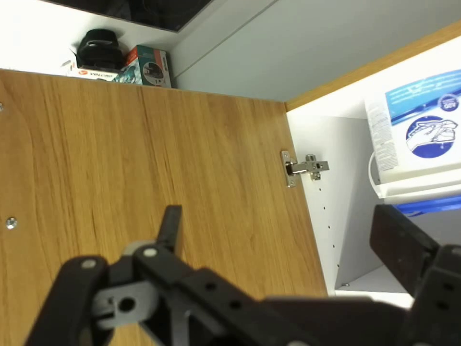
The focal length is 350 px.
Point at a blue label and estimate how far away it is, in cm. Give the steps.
Pixel: (434, 92)
Endpoints: (435, 75), (443, 109)
Span in the image = √((443 − 435)² + (109 − 75)²) = 35 px
Actual span ≈ 4.7 cm
Depth = focal length × actual span / span in the image = 350 × 4.7 / 35 = 47.0 cm
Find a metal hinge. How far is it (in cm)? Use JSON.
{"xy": [312, 166], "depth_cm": 58.5}
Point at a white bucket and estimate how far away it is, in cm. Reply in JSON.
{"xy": [438, 120], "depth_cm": 46.3}
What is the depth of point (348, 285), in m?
0.58
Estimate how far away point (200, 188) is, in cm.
43.8
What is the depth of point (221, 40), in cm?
117.3
